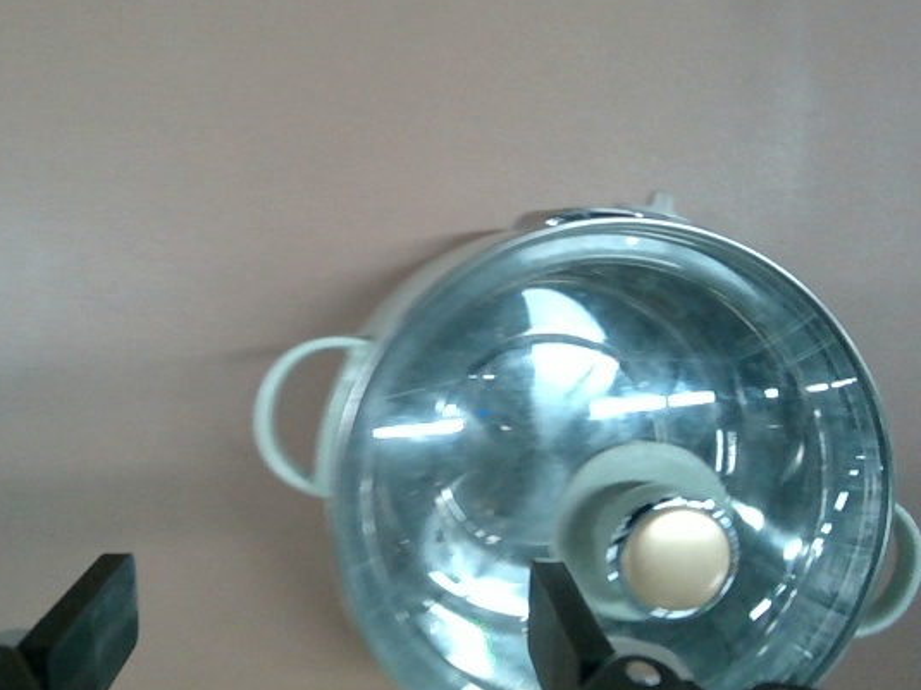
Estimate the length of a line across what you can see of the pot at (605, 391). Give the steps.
Real span ≈ 23.1 cm
Edge pixels: (358, 622), (851, 343)
Span in the image = √((851 − 358)² + (622 − 343)²) = 566 px
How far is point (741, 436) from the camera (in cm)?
32.4
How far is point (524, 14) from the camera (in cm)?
39.9
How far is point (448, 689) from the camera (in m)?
0.284
